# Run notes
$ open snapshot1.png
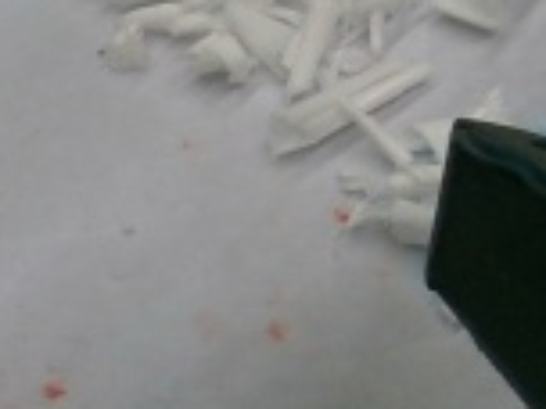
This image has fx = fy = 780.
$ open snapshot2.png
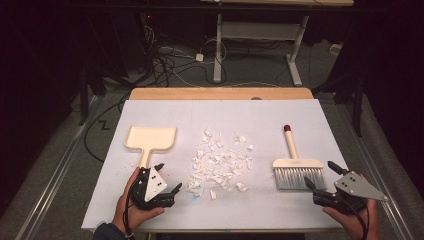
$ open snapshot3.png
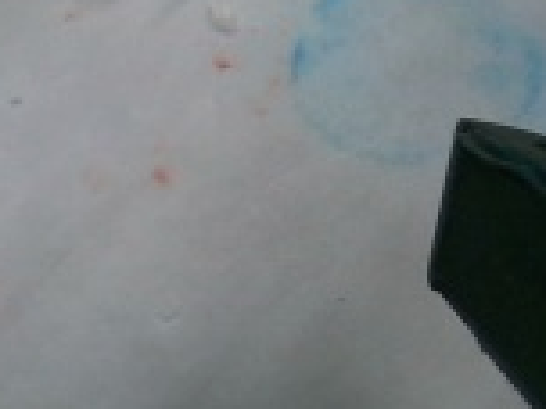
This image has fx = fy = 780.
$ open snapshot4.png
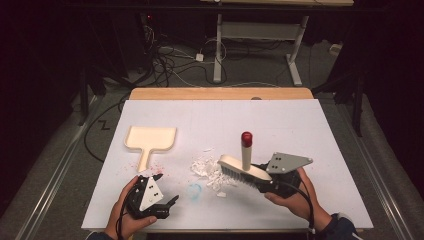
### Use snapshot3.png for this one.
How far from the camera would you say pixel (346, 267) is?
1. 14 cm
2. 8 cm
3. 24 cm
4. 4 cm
1

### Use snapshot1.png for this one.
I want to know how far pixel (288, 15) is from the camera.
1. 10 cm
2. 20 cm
2

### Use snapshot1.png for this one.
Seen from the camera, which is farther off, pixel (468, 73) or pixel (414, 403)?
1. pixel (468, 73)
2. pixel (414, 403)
1

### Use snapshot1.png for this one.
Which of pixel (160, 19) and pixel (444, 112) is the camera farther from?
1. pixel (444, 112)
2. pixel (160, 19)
2

